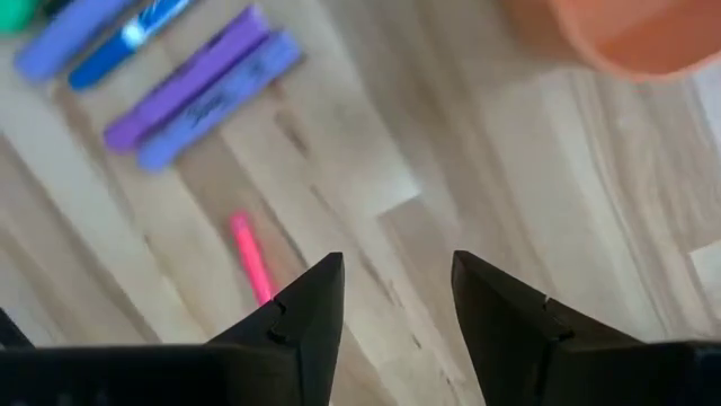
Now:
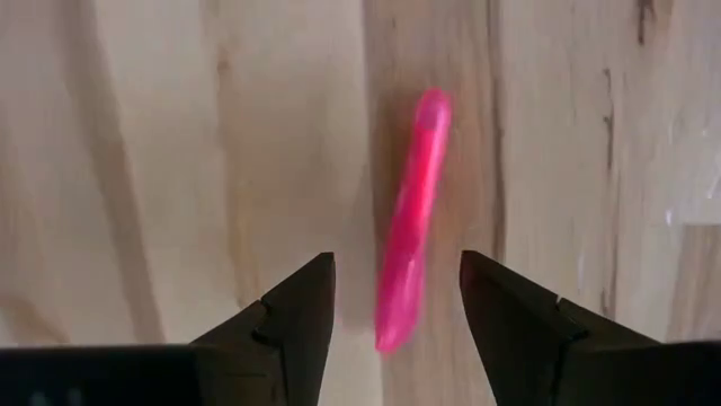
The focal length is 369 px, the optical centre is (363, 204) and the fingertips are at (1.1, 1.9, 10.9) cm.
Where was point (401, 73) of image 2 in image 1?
[219, 208]
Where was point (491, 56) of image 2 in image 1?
[250, 184]
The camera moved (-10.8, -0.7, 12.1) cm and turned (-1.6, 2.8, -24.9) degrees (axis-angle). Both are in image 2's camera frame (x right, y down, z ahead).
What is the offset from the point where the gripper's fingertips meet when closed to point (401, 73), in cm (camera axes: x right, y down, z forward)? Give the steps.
In image 1: (219, 208)
Lens distortion: small
Without the rotation = (219, 208) rotated by (1.6, -2.8, 24.9) degrees = (212, 132)
Shift in x = 212 − 401 = -189 px
Pixels from centre = 212 − 363 = -151 px
Depth = (focal length × move right − pixels from centre × move ahead) / shift = (369 × (-10.8) − (-151) × 12.1) / (-189) = (-3985.2 − (-1827.1)) / (-189) = -2158.1 / (-189) = 11.4 cm
Right of the camera = (x − centre x) × depth / focal length = (401 − 363) × 11.4 / 369 = 1.2 cm
Down from the camera = (y − centre y) × depth / focal length = (73 − 204) × 11.4 / 369 = -4.0 cm
Offset = (right, down, depth) − fingertips = (1.2, -4.0, 11.4) − (1.1, 1.9, 10.9) = (0.1, -5.9, 0.5) cm
Between the fingers? no
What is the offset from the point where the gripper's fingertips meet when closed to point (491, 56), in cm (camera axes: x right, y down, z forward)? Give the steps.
In image 1: (250, 184)
Lens distortion: small
Without the rotation = (250, 184) rotated by (1.6, -2.8, 24.9) degrees = (252, 123)
Shift in x = 252 − 491 = -239 px
Pixels from centre = 252 − 363 = -111 px
Depth = (focal length × move right − pixels from centre × move ahead) / shift = (369 × (-10.8) − (-111) × 12.1) / (-239) = (-3985.2 − (-1343.1)) / (-239) = -2642.1 / (-239) = 11.1 cm
Right of the camera = (x − centre x) × depth / focal length = (491 − 363) × 11.1 / 369 = 3.9 cm
Down from the camera = (y − centre y) × depth / focal length = (56 − 204) × 11.1 / 369 = -4.5 cm
Offset = (right, down, depth) − fingertips = (3.9, -4.5, 11.1) − (1.1, 1.9, 10.9) = (2.8, -6.4, 0.2) cm
Between the fingers? no
